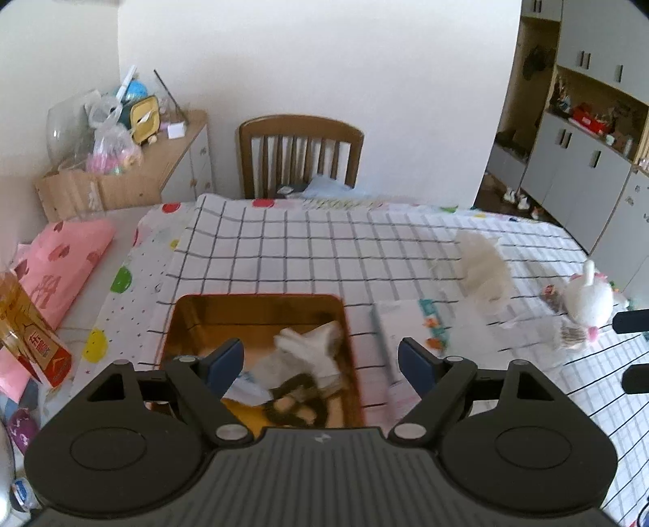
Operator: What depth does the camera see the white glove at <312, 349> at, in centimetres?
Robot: ~26.8 centimetres
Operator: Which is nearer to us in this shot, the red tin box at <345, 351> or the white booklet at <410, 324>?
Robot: the red tin box
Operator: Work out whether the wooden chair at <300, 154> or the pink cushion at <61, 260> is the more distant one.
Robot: the wooden chair
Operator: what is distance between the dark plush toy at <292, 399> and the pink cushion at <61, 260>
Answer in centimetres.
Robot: ~46.3 centimetres
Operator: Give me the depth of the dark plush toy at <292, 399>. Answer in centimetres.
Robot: ~25.3 centimetres
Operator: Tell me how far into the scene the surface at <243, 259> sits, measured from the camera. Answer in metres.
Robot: ~0.443 metres
